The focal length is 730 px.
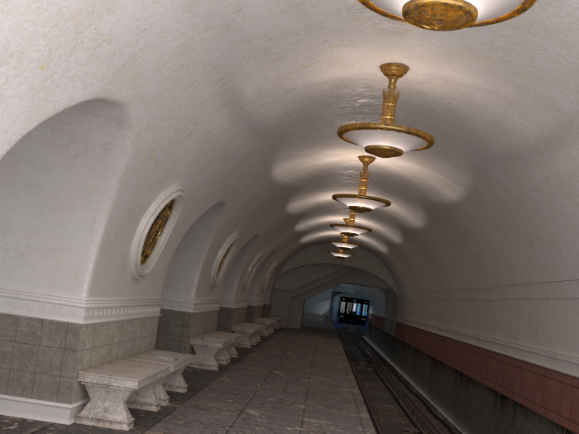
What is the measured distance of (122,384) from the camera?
7.07m

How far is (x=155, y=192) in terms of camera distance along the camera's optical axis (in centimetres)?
820

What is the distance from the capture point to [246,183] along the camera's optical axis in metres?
11.9

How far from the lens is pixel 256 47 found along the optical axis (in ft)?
21.6

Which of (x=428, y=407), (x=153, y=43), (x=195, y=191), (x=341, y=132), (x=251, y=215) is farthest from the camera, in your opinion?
(x=428, y=407)

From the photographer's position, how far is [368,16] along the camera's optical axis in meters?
6.39

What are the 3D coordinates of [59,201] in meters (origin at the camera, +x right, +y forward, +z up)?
(-2.22, 7.08, 0.15)

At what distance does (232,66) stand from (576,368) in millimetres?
5826

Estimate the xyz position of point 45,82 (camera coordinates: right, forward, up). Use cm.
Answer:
(-153, 464, 84)

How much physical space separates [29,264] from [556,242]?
254 inches

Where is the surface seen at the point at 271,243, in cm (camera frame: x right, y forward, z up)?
(-52, 2142, -78)

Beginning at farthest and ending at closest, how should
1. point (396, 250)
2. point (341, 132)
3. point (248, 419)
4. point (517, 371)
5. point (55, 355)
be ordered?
point (396, 250), point (517, 371), point (248, 419), point (341, 132), point (55, 355)

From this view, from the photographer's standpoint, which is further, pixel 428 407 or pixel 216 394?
pixel 428 407

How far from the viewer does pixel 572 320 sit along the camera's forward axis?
9484 millimetres

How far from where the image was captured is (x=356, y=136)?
24.6 ft

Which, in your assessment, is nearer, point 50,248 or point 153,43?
point 153,43

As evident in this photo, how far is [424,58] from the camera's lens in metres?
7.32

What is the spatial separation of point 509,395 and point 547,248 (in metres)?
3.41

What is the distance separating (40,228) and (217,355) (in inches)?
301

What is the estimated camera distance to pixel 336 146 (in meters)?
11.7

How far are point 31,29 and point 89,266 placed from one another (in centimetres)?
342

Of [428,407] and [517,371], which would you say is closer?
[517,371]

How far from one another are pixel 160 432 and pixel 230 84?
3.49 meters
